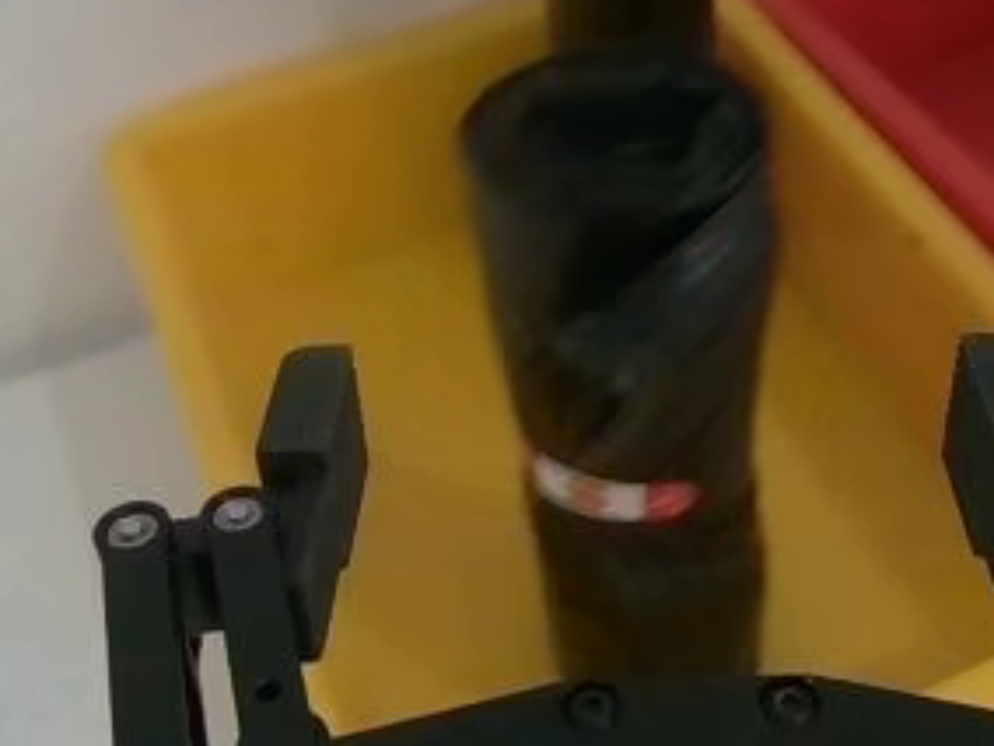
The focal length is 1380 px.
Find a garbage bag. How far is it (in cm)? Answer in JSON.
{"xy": [628, 274], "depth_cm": 20.6}
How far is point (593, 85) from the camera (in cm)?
22.0
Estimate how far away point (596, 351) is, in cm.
21.3
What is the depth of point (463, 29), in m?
0.39
